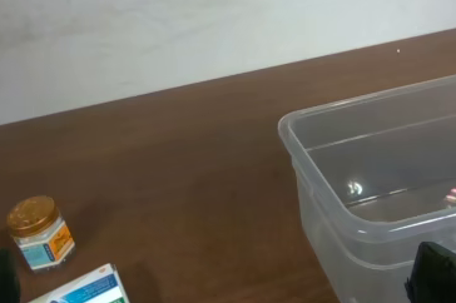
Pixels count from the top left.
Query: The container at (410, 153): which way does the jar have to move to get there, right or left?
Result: right
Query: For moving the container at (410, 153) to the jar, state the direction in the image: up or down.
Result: down
